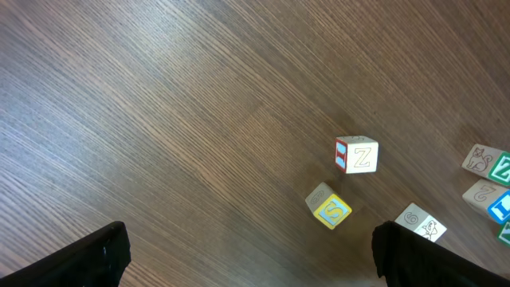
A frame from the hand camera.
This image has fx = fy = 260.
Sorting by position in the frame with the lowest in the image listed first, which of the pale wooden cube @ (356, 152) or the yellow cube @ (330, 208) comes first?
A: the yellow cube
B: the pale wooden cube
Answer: A
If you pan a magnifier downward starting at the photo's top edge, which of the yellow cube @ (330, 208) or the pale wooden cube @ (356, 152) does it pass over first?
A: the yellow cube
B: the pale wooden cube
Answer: B
